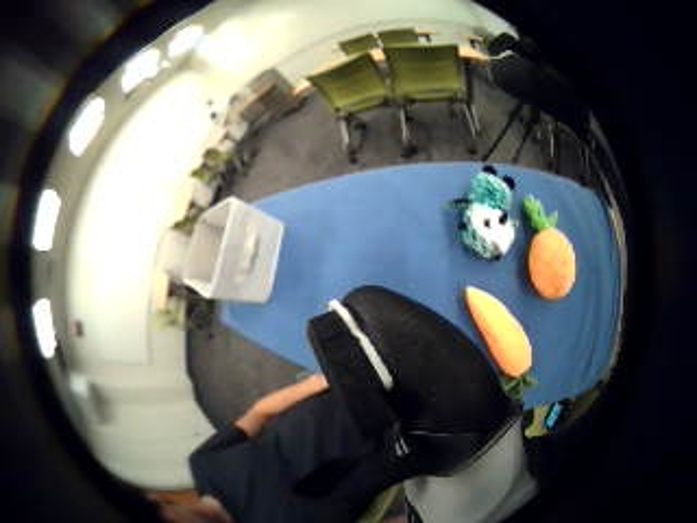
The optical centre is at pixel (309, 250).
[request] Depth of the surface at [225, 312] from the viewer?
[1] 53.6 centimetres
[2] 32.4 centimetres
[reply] 1
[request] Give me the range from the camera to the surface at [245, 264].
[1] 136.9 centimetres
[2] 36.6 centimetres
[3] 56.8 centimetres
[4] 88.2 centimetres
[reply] 2
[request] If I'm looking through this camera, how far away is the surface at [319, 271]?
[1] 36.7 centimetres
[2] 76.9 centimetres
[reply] 1
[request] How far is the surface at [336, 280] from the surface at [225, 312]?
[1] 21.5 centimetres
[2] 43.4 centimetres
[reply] 2
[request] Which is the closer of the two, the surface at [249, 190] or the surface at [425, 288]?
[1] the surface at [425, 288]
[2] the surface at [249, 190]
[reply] 1
